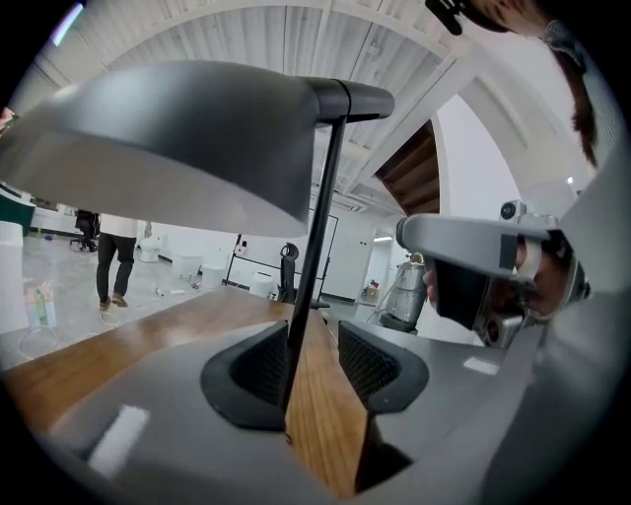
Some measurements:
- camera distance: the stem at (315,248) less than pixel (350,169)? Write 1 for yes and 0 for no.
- 1
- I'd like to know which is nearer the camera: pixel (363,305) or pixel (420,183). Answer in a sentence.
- Of pixel (363,305) and pixel (420,183), the lower depth value goes to pixel (420,183).
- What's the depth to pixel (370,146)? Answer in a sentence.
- The z-distance from the camera to pixel (370,146) is 6.6 ft.
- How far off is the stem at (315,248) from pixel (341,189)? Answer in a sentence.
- The distance separating pixel (341,189) and the stem at (315,248) is roughly 11.7 ft.
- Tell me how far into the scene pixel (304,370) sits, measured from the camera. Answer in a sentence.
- Pixel (304,370) appears at a camera distance of 1.1 ft.
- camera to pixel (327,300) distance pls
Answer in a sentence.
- In camera coordinates, pixel (327,300) has a depth of 11.2 ft.
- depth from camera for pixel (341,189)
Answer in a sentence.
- In this image, the depth of pixel (341,189) is roughly 10.9 ft.
